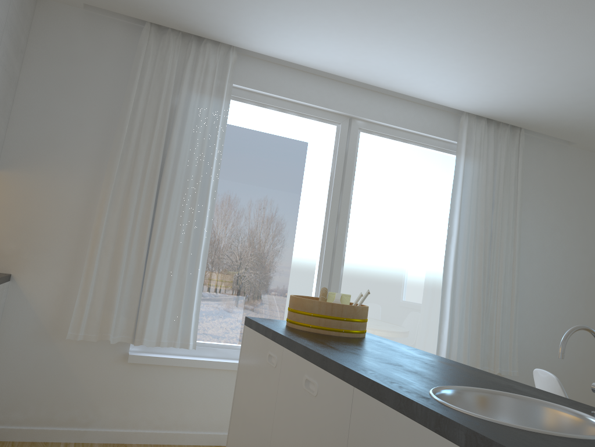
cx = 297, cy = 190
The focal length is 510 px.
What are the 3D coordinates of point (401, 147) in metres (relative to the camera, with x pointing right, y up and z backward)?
(0.87, 0.36, -4.27)

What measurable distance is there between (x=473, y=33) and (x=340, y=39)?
815mm

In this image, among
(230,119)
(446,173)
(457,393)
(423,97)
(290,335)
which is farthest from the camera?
(446,173)

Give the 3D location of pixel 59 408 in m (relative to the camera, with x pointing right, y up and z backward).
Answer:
(-1.45, -1.32, -3.12)

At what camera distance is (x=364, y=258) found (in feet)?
13.3

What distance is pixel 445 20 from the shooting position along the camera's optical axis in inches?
114

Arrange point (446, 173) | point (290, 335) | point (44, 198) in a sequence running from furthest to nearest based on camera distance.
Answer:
point (446, 173), point (44, 198), point (290, 335)

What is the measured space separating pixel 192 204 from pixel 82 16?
1.43 meters

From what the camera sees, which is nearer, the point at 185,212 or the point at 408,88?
the point at 185,212

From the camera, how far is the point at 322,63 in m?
3.72

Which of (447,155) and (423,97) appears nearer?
(423,97)

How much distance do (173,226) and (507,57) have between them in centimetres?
240

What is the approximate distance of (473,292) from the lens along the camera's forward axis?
415 cm

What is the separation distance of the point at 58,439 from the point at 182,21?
8.89 ft

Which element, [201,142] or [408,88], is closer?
[201,142]

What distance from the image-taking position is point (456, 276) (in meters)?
4.17

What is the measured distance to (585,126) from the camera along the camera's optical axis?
4237 mm

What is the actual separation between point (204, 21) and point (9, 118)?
1.36 meters

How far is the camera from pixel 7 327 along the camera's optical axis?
307cm

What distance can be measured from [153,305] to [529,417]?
2.43 m

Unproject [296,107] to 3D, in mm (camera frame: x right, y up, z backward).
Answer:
(-11, 634, -3933)

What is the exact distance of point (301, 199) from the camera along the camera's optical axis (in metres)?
3.91

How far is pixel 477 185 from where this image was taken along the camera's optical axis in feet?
14.1
